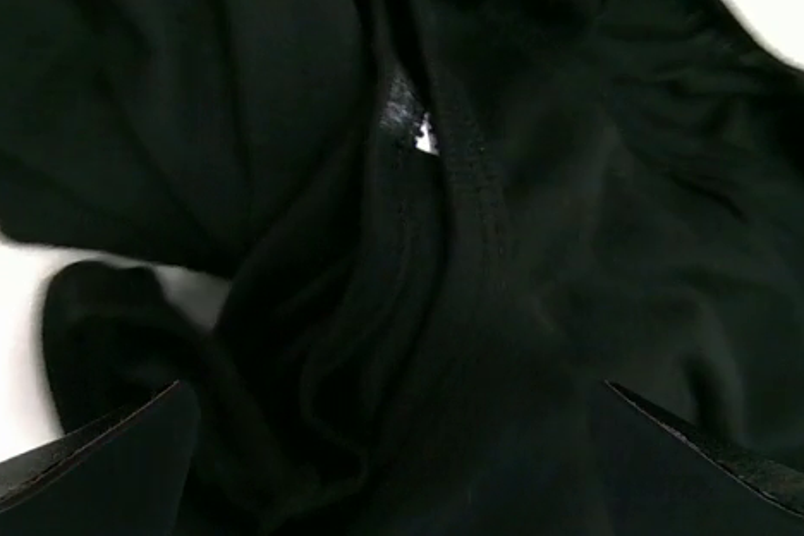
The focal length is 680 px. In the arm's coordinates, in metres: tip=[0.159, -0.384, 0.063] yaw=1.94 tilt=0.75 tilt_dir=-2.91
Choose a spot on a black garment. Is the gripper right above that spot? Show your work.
Black garment: pixel (655, 210)
Where the gripper would land: (384, 385)
Gap right in the picture ≈ 0.076 m
Gap up in the picture ≈ 0.041 m
Picture right, in the arm's axes = (cos(yaw), sin(yaw)) = (cos(1.94), sin(1.94)) = (-0.361, 0.933)
Picture up, in the arm's axes = (-sin(yaw), cos(yaw)) = (-0.933, -0.361)
Move = gap right × picture right + gap up × picture up = 0.076 × (-0.361, 0.933) + 0.041 × (-0.933, -0.361) = (-0.066, 0.056) m
Goal = tip + move = (0.159, -0.384) + (-0.066, 0.056) = (0.093, -0.328) m
Length of the move = √((-0.066)² + 0.056²) = 0.087 m
Lined up (within 0.02 m)? 0.087 ≥ 0.02, so no
